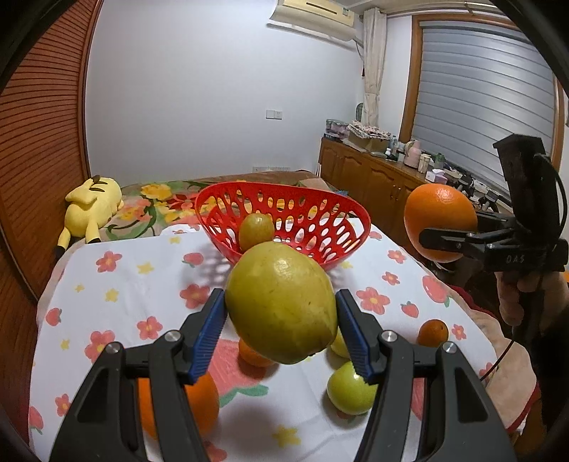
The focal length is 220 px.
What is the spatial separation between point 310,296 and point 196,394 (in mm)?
113

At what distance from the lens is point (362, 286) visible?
0.328 m

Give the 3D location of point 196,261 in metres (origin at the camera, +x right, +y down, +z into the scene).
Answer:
(-0.138, 0.040, 0.329)

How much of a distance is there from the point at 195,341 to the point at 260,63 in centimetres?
223.7

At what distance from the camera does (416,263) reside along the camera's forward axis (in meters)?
0.394

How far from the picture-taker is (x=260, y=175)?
1.487m

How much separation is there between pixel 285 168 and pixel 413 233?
7.425ft

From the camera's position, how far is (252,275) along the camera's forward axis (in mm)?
104

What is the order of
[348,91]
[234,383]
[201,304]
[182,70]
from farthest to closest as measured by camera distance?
[348,91], [182,70], [201,304], [234,383]

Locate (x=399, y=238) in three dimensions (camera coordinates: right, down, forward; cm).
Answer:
(88.4, 2.1, 148.3)

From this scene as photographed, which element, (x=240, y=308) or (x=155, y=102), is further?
(x=155, y=102)

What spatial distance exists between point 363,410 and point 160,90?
2.209 metres

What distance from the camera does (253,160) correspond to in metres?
2.139

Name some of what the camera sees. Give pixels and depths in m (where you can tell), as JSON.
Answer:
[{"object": "wooden sideboard", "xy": [366, 178], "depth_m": 1.722}, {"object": "orange", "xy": [441, 222], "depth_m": 0.156}, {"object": "yellow plush toy", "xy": [92, 206]}, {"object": "large yellow-green fruit", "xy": [281, 302], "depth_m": 0.095}, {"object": "red perforated basket", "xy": [327, 210], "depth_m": 0.380}]

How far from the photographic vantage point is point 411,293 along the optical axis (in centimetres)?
31.9

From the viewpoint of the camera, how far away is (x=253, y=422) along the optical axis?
147 millimetres

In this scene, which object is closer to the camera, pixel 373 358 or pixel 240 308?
pixel 373 358

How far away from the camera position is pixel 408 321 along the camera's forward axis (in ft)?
0.878
